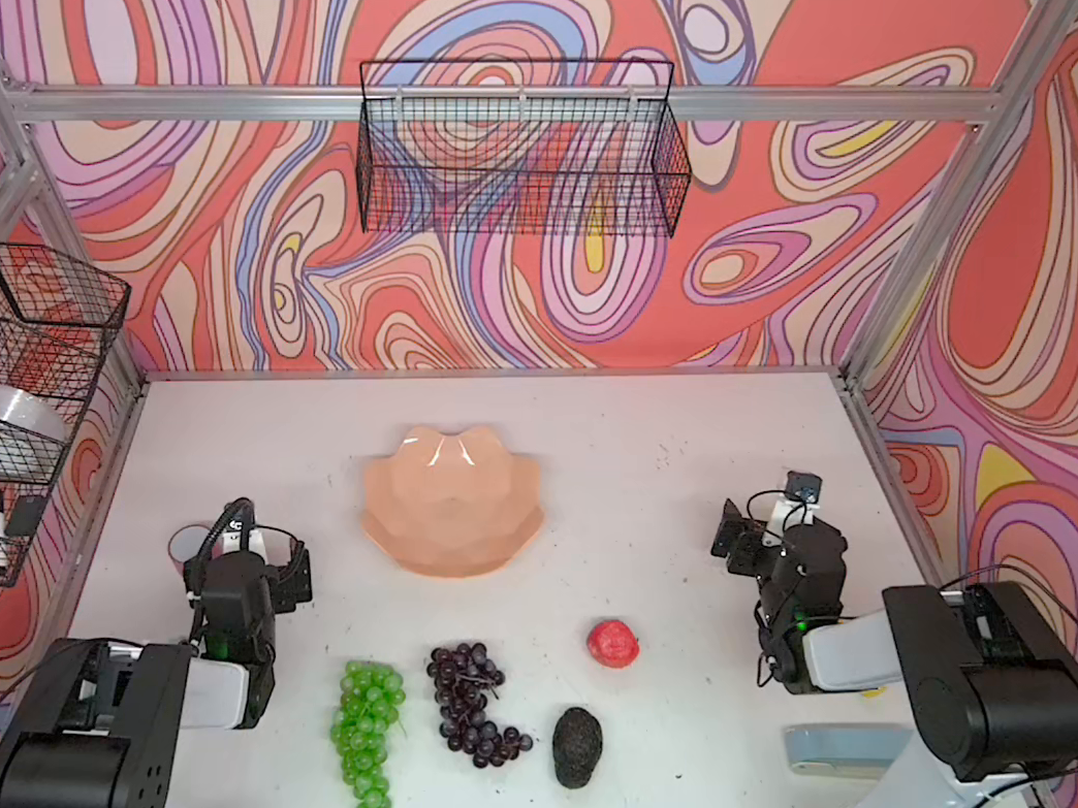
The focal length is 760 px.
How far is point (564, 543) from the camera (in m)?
1.030
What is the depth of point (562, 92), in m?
0.919
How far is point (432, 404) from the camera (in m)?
1.270
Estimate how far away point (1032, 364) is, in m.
0.890
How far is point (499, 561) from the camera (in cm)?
97.4
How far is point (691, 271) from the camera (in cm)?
114.7
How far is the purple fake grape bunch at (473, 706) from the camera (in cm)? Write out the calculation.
Physical span: about 13.8 cm
Edges: (448, 646), (498, 765)
Span in the image = sqrt((498 - 448)^2 + (765 - 646)^2) = 129 px
Distance from the camera = focal length * physical span / span in the image = 760 * 13.8 / 129 = 81.3 cm
